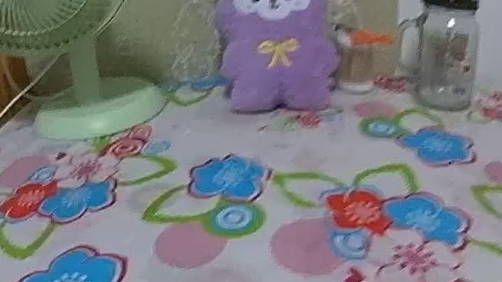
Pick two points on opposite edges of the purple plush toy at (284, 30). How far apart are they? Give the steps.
Physical size ≈ 12.7 cm
Opposite edges: (222, 37), (327, 26)
Size in the image = √((327 - 222)² + (37 - 26)²) = 106 px
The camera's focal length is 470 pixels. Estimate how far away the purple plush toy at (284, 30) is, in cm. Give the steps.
Distance = focal length · physical size / size in the image = 470 · 12.7 / 106 = 56.3 cm
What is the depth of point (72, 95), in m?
0.590
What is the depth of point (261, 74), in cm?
52.3
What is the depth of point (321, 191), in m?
0.392
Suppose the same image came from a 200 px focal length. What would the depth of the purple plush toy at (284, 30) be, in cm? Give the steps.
Distance = focal length · physical size / size in the image = 200 · 12.7 / 106 = 24.0 cm
